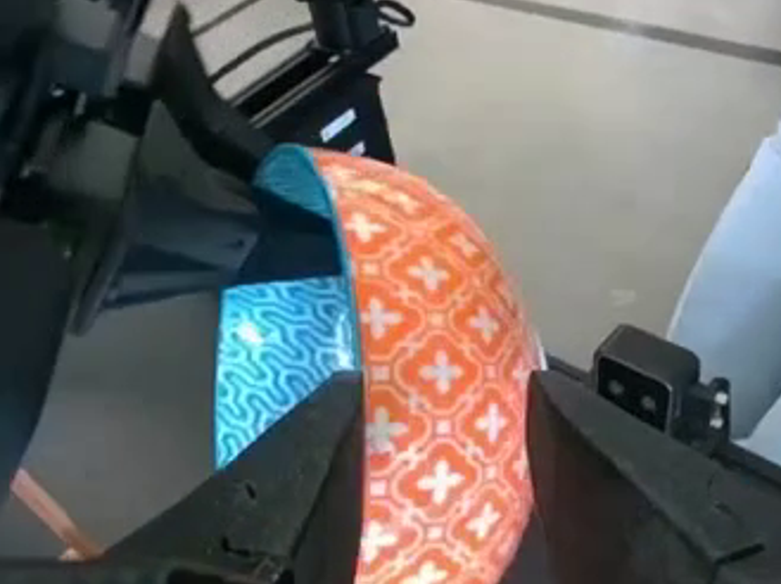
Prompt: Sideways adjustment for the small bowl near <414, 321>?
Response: Left: 0.4 cm

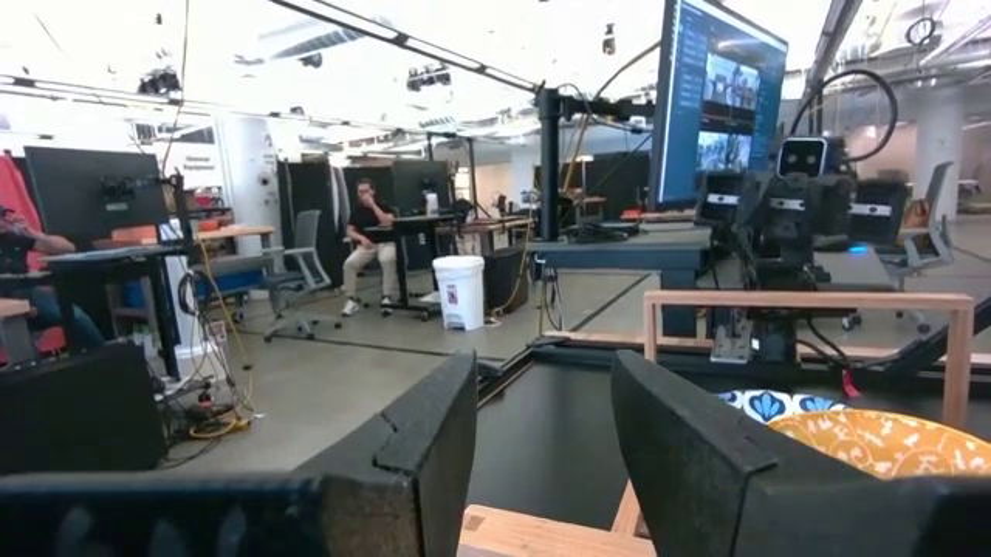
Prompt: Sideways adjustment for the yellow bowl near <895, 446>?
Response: Right: 19.3 cm

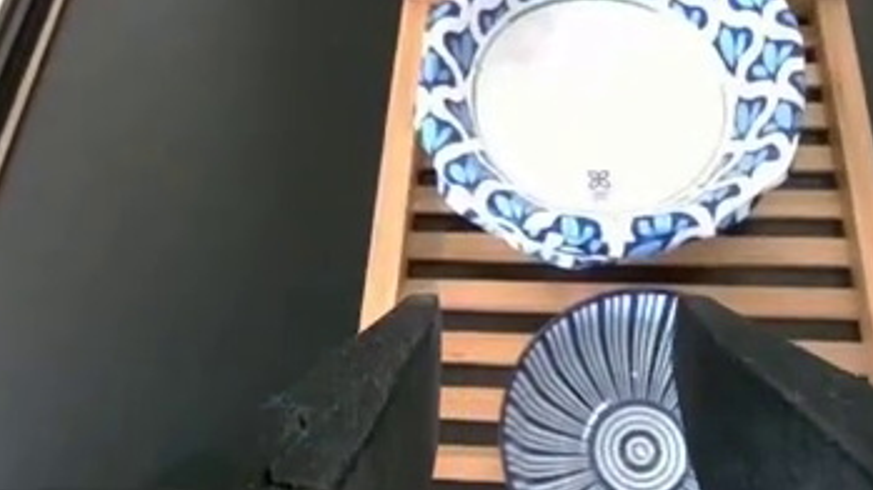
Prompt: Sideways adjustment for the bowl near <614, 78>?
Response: Right: 5.7 cm

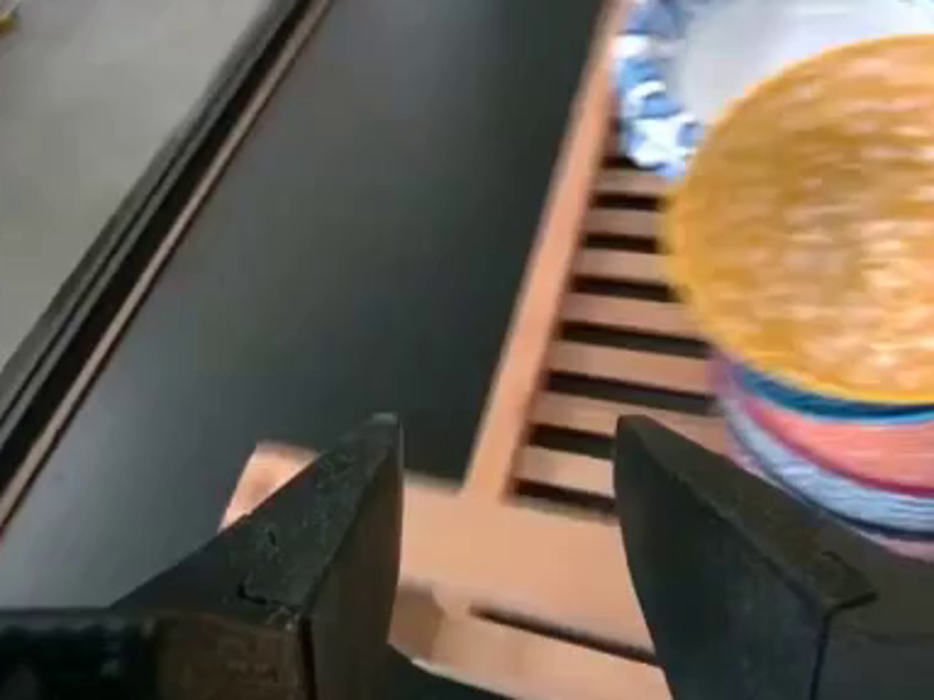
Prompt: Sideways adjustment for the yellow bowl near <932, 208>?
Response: Right: 13.7 cm

